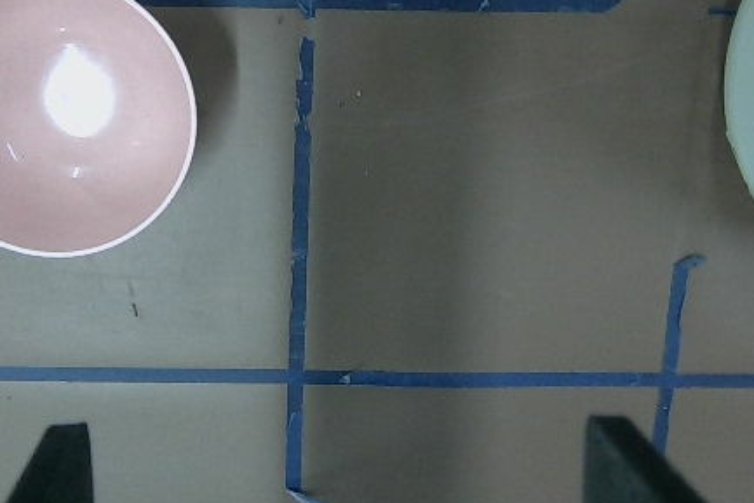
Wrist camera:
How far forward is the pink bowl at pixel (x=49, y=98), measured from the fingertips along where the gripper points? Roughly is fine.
That'd be 32 cm.

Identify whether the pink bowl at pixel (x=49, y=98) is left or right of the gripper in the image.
I'm going with left.

